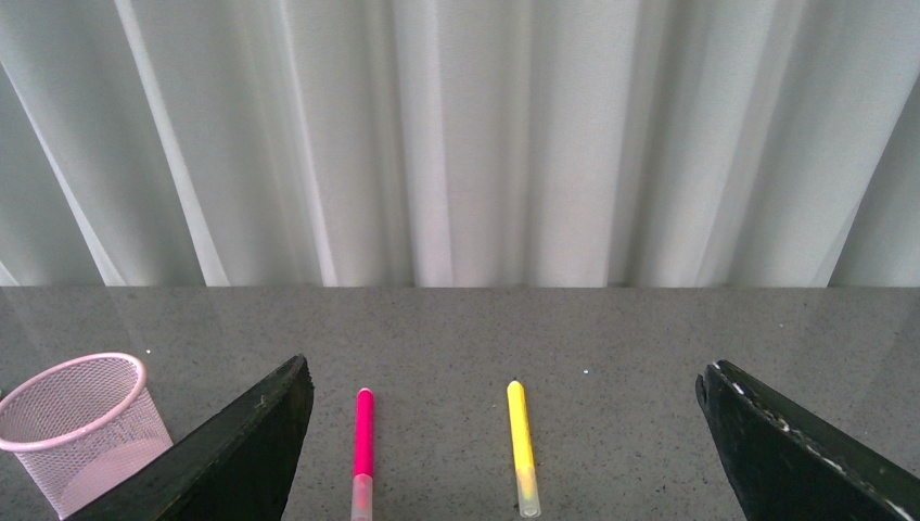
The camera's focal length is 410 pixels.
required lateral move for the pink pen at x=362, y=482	Left
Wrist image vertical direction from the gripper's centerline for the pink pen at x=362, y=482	Down
